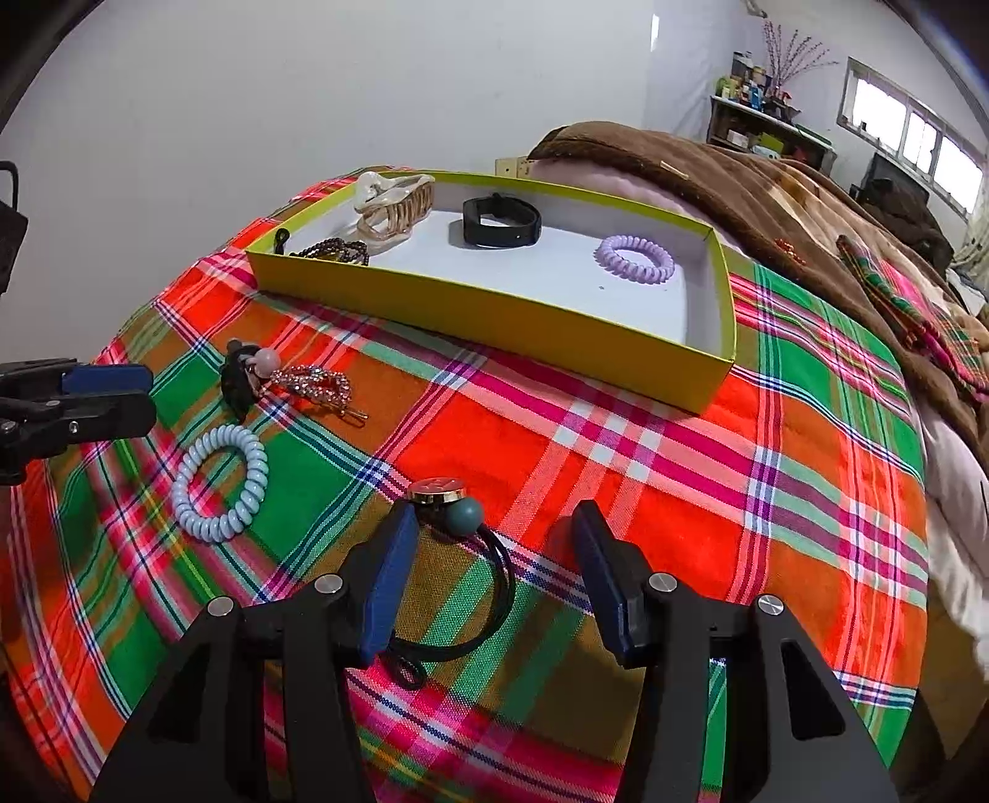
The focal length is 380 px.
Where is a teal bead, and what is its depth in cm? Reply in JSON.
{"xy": [465, 514], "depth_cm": 11.5}
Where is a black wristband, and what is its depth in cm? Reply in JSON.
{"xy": [506, 207], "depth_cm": 25.6}
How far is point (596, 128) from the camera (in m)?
0.421
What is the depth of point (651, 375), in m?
0.145
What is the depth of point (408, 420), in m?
0.150
